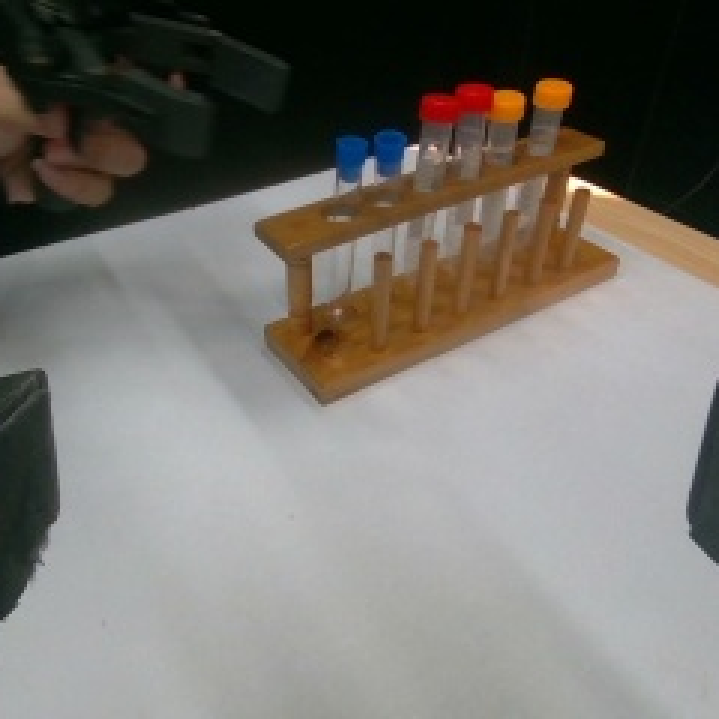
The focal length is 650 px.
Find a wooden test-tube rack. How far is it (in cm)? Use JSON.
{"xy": [426, 307], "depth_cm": 37.0}
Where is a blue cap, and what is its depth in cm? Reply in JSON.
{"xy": [346, 166], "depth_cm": 34.7}
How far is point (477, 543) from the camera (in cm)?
28.6
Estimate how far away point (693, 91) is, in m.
1.281
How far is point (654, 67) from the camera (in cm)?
129.0
